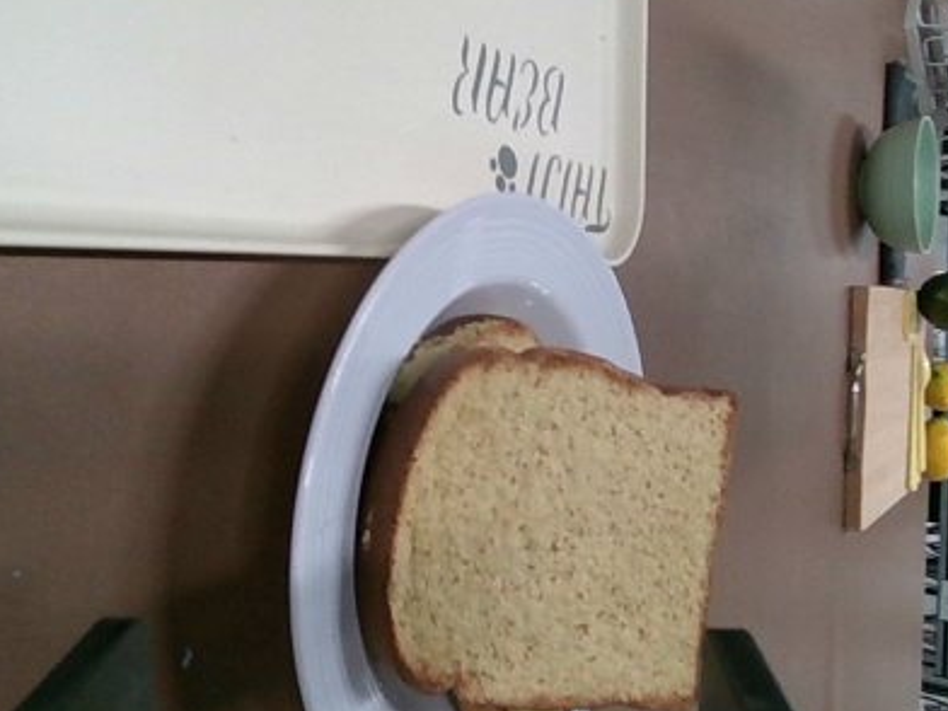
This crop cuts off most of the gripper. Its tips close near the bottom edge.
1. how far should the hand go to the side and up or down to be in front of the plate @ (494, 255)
0.5 inches to the right / 2.8 inches up
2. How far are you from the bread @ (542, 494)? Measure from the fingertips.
5.1 inches
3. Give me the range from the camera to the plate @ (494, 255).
12.6 inches
